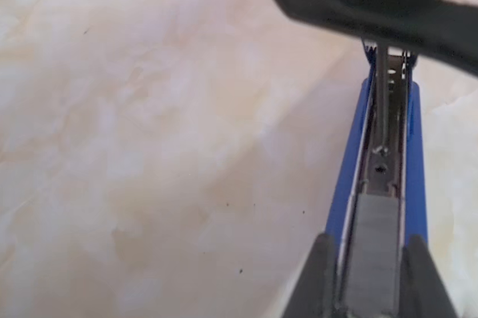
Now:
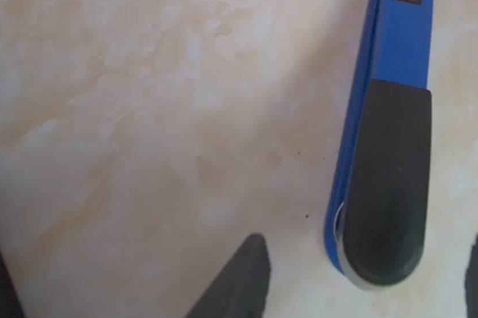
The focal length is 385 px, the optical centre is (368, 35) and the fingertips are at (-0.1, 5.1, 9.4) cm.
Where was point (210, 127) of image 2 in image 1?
[126, 196]
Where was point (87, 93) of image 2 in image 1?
out of view
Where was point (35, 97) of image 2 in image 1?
out of view
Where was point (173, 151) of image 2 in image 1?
[84, 231]
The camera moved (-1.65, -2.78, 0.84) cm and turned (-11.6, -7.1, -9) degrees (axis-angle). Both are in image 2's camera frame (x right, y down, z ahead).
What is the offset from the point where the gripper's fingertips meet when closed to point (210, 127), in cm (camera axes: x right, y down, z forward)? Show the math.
Same point in image 1: (126, 196)
Lens distortion: small
Corrected for the turn = (126, 196) rotated by (11.6, 7.1, 9) degrees = (184, 72)
Parallax in y = 72 - 127 = -55 px
Pixels from centre = 72 - 35 = 37 px
Depth = (focal length × move down - pixels from centre × move ahead) / parallax = (385 × (-2.78) - 37 × 0.84) / (-55) = (-1070.3 - 31.08) / (-55) = -1101.38 / (-55) = 20.0 cm
Right of the camera ≈ -8.2 cm
Down from the camera ≈ 4.5 cm
From the fingertips = (right, down, depth) - fingertips = (-8.2, 4.5, 20.0) - (-0.1, 5.1, 9.4) = (-8.1, -0.6, 10.6) cm
Would closing now pinch that exact spot? no
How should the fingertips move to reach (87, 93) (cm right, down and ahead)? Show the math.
Same point in image 1: out of view, so can't triangulate
Estimated depth ≈ 19.2 cm
Right of the camera ≈ -14.0 cm
Down from the camera ≈ 2.7 cm
From the fingertips = (right, down, depth) - fingertips = (-14.0, 2.7, 19.2) - (-0.1, 5.1, 9.4) = (-13.9, -2.4, 9.8) cm
Would closing now pinch that exact spot? no
